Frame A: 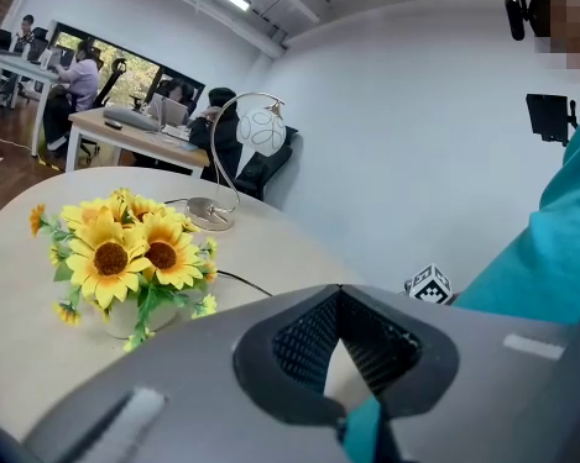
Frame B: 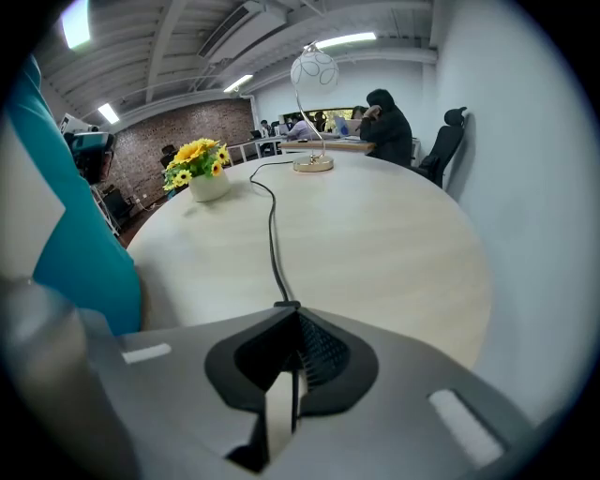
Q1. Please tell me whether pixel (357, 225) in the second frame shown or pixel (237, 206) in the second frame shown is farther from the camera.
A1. pixel (237, 206) in the second frame shown

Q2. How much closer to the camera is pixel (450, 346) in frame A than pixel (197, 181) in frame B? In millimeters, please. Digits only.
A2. 279

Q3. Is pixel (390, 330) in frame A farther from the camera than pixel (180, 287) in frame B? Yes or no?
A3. No

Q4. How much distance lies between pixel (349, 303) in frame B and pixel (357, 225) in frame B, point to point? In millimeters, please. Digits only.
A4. 127

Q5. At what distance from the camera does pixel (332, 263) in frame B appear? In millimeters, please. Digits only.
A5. 163

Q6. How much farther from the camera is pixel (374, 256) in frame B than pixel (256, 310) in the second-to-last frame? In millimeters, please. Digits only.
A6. 78

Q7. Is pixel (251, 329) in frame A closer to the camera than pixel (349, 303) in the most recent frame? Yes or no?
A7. Yes

